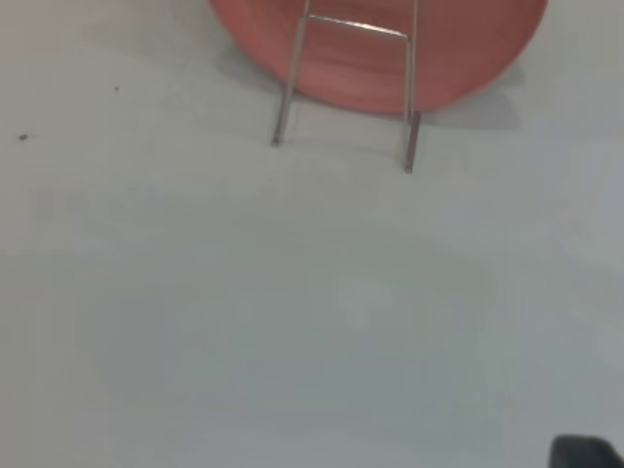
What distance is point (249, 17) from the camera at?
551 millimeters.
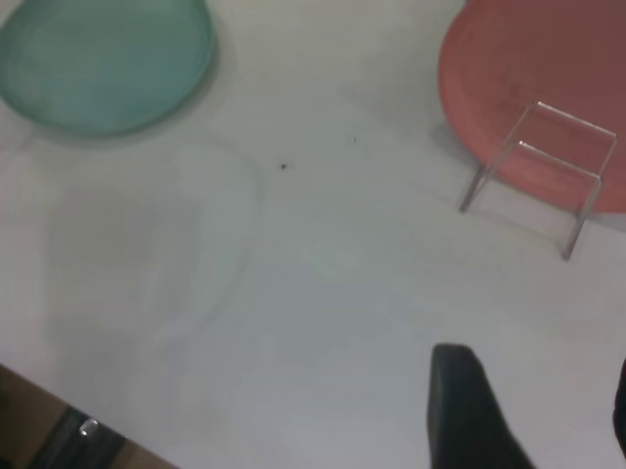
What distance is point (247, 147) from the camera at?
525 millimeters.
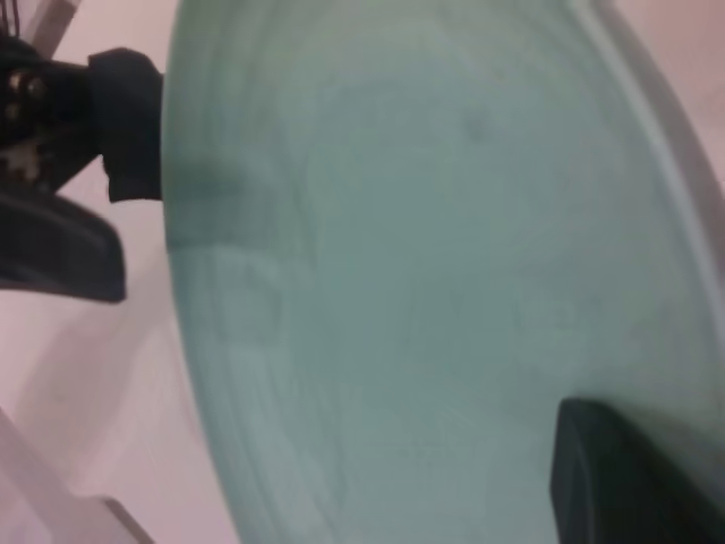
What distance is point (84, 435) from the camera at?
531 millimeters.
